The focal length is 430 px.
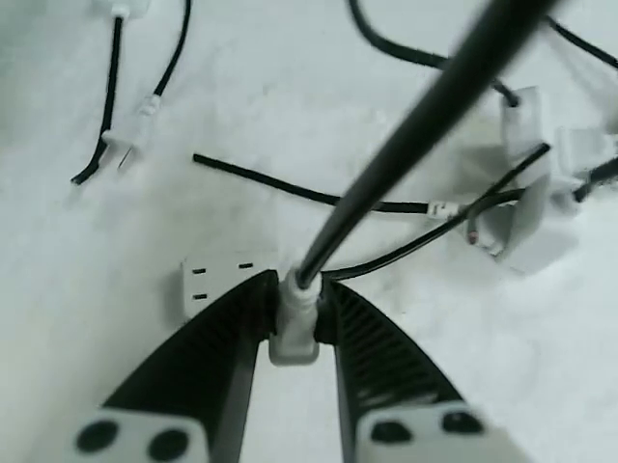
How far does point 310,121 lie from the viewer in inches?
10.03

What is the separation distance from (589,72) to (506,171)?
8.9 cm

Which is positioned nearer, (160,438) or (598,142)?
(160,438)

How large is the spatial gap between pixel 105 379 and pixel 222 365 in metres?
0.14

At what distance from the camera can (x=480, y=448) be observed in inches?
2.86

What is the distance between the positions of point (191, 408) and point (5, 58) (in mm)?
309

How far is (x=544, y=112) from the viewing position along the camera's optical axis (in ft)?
0.64

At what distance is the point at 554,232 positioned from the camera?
176 mm

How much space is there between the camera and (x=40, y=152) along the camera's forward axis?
0.833 feet

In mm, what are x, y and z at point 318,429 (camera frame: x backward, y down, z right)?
(-192, 87, 0)

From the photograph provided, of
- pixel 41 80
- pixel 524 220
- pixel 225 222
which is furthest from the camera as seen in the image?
pixel 41 80

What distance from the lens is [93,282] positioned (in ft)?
0.73

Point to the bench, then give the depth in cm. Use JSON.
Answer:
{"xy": [78, 387], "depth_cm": 20.3}

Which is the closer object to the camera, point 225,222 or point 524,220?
point 524,220

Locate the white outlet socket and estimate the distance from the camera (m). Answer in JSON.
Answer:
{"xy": [214, 280], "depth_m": 0.220}

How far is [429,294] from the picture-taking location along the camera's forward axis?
8.37 inches

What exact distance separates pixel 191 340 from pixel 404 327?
0.13m

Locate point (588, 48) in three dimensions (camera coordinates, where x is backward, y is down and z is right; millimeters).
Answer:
(-261, -110, 163)

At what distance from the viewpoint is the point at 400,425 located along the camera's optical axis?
0.08 meters

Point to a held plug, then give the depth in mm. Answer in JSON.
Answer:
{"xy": [292, 333], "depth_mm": 123}
